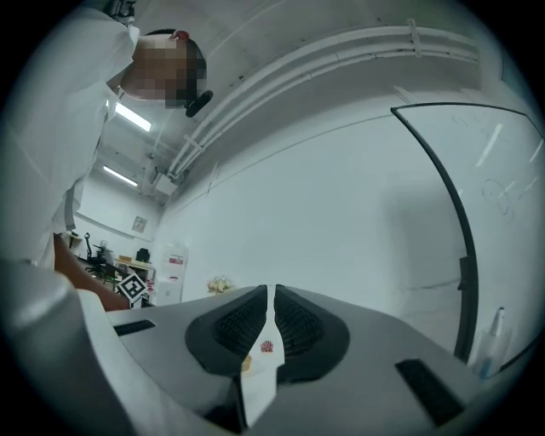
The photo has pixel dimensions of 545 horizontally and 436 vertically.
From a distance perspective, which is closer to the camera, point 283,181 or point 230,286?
point 230,286

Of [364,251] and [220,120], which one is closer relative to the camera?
[364,251]

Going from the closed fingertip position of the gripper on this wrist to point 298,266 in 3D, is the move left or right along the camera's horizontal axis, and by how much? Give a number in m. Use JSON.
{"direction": "right", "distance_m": 0.134}

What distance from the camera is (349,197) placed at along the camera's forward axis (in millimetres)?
620

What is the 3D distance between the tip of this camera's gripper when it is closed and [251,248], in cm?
78.9

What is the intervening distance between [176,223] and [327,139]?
2.90m

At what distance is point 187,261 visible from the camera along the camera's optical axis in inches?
54.11

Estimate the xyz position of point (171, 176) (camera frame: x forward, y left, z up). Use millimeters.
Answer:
(2527, 2486, 1040)

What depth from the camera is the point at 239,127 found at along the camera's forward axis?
2.28m

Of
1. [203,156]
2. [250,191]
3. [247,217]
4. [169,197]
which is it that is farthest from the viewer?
[169,197]

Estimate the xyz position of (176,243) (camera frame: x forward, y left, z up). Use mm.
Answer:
(1395, 1249, -314)

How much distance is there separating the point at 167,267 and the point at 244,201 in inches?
49.97

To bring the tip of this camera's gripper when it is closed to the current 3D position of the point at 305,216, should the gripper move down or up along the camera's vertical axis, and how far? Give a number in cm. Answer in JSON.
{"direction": "up", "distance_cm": 6.9}

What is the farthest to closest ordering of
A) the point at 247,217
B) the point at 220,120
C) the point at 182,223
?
the point at 182,223
the point at 220,120
the point at 247,217

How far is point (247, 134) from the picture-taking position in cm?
184.2

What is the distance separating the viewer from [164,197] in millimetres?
4114

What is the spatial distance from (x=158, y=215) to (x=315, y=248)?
603.6 cm

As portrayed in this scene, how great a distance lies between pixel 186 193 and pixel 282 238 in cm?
293.3

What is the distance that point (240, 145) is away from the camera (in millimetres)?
1799

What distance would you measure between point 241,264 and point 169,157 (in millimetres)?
3623

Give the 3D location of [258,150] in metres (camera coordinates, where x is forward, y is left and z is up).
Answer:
(1.390, 0.184, 0.815)

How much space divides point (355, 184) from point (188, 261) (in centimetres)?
182.0

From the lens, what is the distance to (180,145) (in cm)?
252.2

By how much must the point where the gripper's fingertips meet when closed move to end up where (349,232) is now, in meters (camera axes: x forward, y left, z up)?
(0.455, -0.370, -0.007)

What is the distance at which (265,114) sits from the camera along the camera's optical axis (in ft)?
6.04

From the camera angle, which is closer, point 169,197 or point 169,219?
point 169,219

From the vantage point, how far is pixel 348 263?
1.679ft
